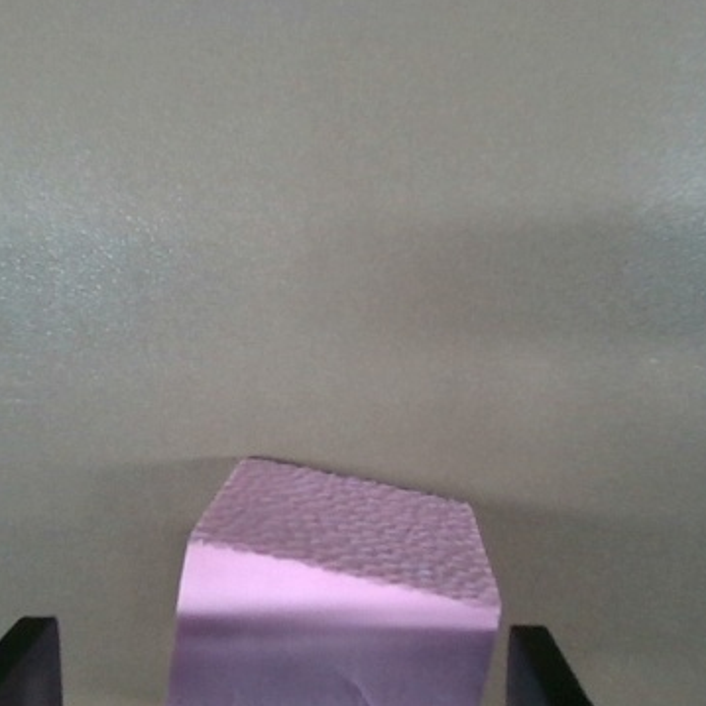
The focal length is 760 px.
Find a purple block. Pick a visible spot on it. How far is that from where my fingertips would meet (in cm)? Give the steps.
Where the fingertips would meet: at (284, 664), depth: about 16.4 cm
Purple block: at (341, 608), depth: about 14.1 cm
Forward = object depth - fingertip depth = 14.1 - 16.4 = -2.3 cm
Right of the fingertips: about 1.2 cm
Down from the fingertips: about -1.9 cm
Straight-line distance = sqrt(forward^2 + right^2 + down^2) = sqrt((-2.3)^2 + 1.2^2 + (-1.9)^2) = 3.2 cm
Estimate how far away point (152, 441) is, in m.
0.201
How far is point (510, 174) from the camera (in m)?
0.185
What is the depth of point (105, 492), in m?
0.204
